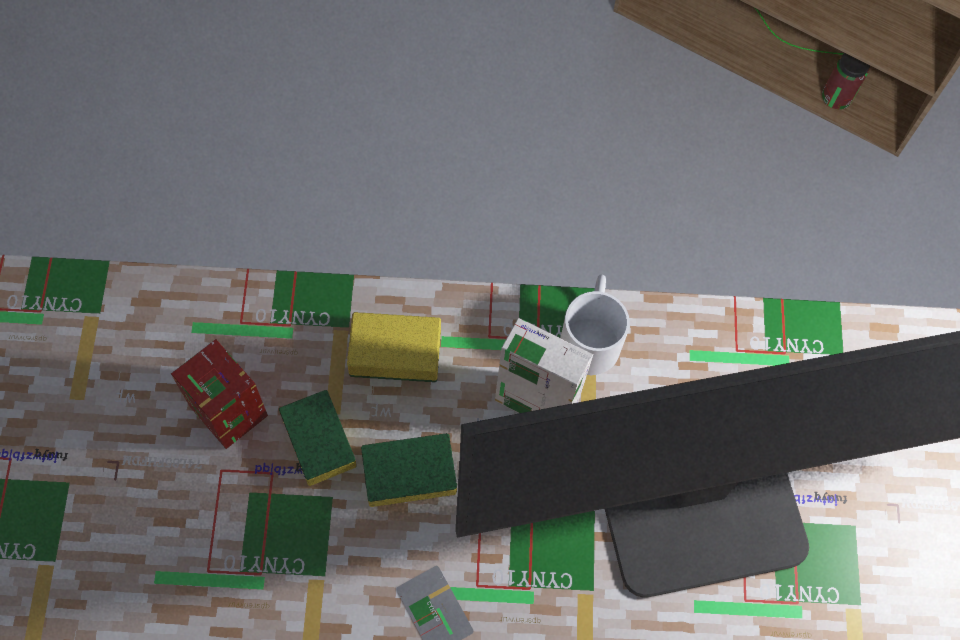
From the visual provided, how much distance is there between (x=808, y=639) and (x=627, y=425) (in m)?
0.510

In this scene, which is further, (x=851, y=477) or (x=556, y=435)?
(x=851, y=477)

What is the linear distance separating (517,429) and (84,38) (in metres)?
1.971

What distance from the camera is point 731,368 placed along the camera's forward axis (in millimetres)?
1512

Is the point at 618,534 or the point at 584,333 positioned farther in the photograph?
the point at 584,333

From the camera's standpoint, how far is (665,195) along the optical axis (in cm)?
251.4

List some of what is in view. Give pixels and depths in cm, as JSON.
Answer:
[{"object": "monitor", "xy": [707, 458], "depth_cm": 119.5}]

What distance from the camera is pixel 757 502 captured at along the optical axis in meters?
1.438

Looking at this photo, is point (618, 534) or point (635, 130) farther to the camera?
point (635, 130)

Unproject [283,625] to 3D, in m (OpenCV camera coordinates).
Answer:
(-0.218, 0.338, 1.377)

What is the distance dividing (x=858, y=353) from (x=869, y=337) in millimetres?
566

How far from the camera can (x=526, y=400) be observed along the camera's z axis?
1.429 meters

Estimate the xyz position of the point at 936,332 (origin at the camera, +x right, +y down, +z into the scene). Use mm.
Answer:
(565, 15, 1538)

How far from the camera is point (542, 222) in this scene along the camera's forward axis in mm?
2482

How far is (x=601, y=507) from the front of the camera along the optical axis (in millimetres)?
1300

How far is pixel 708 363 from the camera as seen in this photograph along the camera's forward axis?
1.513 m

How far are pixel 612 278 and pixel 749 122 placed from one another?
18.50 inches

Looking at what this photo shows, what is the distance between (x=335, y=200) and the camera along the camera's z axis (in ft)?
8.157
